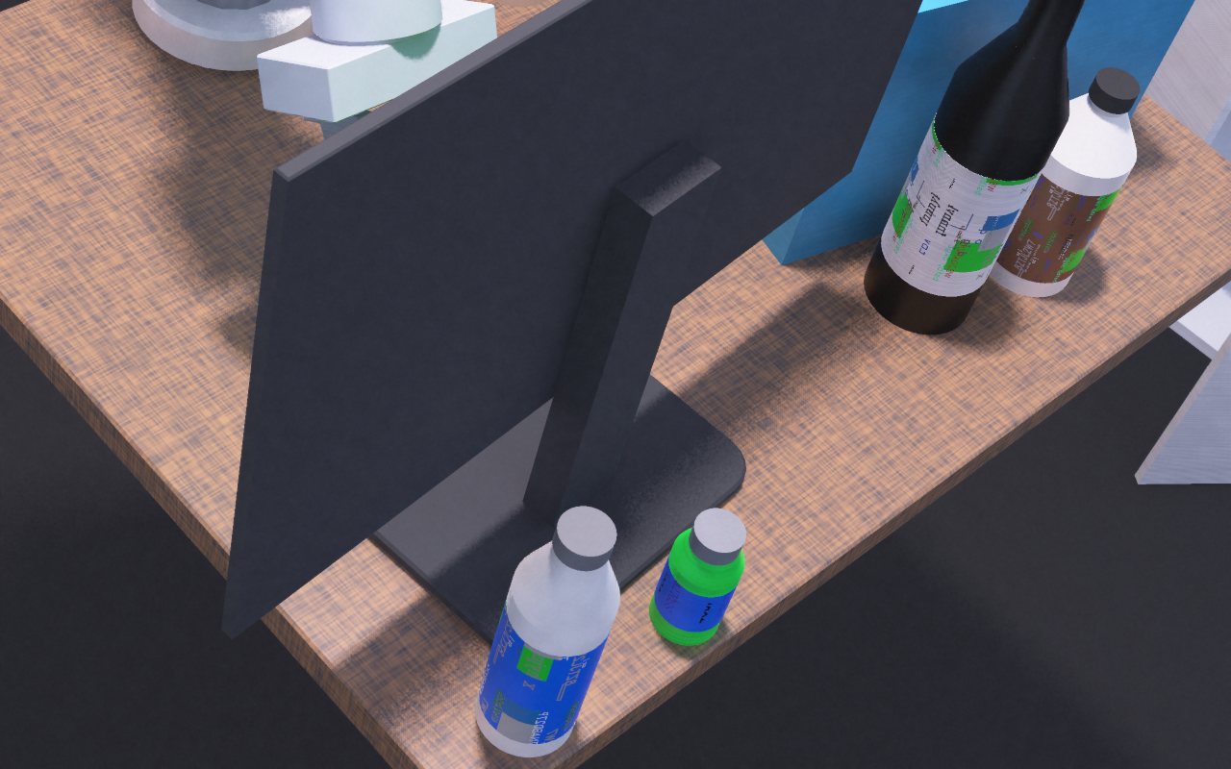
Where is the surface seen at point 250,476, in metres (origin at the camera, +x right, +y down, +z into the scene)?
(-0.162, 0.041, 0.915)

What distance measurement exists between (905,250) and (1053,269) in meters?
0.129

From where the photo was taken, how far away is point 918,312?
1381mm

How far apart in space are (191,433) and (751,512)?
34.1cm

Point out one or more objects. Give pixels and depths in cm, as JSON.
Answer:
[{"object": "bottle", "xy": [1072, 189], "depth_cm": 136.2}]

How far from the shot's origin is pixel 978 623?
2383mm

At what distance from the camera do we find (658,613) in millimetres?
1195

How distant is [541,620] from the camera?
1036 mm

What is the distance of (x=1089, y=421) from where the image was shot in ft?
8.594

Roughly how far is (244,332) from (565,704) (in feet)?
1.114

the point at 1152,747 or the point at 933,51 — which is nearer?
the point at 933,51

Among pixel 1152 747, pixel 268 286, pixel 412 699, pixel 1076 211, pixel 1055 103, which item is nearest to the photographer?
pixel 268 286

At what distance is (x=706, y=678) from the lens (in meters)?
2.260

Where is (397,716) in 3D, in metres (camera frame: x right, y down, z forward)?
(-0.119, 0.182, 1.132)

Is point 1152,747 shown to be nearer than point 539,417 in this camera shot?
No

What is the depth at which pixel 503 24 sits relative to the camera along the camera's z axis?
59.30 inches

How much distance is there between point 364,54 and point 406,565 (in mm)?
292

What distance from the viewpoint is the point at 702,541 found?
1.140m
